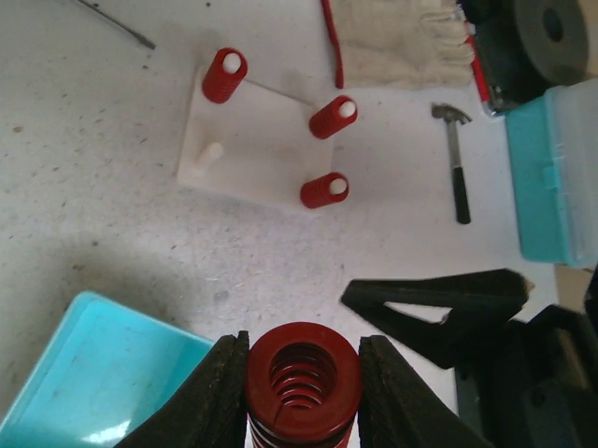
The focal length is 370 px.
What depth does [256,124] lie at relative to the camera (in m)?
0.377

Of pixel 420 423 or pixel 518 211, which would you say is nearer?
pixel 420 423

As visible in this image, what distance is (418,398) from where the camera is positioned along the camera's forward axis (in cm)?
6.4

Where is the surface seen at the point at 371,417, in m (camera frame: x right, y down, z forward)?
(0.015, 0.043, 0.082)

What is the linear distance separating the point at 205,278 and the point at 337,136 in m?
0.226

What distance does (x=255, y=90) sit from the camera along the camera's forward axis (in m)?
0.380

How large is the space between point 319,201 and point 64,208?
0.744 ft

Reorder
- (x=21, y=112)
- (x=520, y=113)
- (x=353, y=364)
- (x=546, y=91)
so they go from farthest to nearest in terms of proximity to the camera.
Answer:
(x=520, y=113), (x=546, y=91), (x=21, y=112), (x=353, y=364)

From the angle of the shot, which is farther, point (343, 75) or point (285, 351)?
point (343, 75)

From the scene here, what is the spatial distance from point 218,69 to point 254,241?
6.52 inches

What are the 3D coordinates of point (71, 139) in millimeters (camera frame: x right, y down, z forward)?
(-202, -77, 311)

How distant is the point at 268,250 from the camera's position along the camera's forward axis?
385 millimetres

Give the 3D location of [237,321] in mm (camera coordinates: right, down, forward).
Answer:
(-67, 92, 362)

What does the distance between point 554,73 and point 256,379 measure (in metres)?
0.660

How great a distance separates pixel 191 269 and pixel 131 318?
66 mm

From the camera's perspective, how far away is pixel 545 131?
0.526 metres

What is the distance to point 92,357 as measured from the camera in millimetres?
299

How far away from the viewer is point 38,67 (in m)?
0.305

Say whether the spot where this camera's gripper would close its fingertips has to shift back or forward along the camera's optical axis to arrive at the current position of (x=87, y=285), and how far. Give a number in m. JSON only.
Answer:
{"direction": "forward", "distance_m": 0.210}

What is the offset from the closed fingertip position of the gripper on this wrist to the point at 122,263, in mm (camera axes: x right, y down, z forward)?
(-161, -3, 224)

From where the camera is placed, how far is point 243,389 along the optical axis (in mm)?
86

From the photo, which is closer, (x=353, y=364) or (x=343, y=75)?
(x=353, y=364)

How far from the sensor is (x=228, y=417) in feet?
0.252

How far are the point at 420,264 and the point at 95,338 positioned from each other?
1.229 feet

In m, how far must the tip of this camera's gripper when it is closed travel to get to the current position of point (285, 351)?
0.006

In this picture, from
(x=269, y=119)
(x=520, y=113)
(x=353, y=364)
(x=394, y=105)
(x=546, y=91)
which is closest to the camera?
(x=353, y=364)

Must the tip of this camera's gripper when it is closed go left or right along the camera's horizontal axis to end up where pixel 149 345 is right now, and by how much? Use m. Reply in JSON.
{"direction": "left", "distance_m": 0.138}
